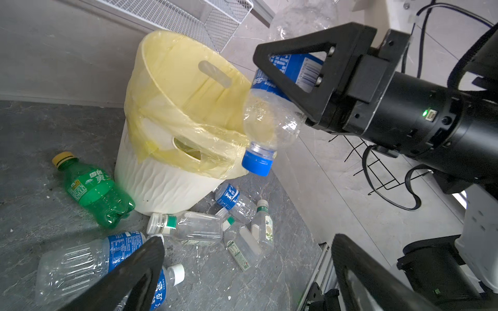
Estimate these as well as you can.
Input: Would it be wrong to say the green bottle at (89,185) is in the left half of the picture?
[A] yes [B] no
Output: [B] no
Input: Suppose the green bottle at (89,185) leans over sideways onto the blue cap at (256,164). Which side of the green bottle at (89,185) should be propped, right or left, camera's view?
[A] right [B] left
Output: [A] right
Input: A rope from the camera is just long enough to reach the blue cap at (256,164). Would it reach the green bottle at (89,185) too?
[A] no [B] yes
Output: [A] no
